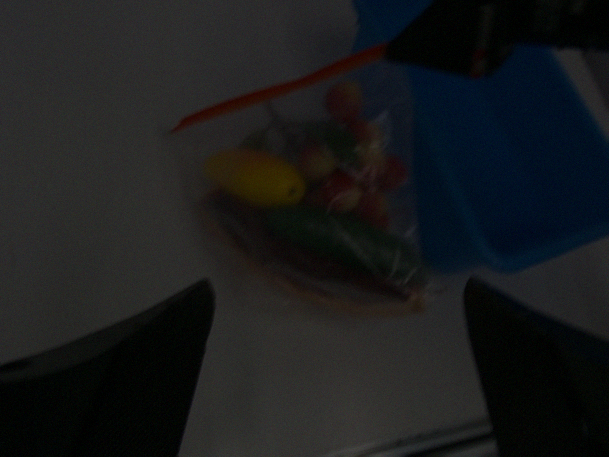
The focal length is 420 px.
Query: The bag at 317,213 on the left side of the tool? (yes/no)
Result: yes
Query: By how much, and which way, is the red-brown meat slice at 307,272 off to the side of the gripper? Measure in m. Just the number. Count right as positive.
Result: -0.030
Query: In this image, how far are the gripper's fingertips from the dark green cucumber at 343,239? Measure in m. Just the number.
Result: 0.218
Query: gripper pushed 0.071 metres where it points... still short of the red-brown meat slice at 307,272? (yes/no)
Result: yes
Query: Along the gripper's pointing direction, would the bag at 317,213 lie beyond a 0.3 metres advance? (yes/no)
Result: no
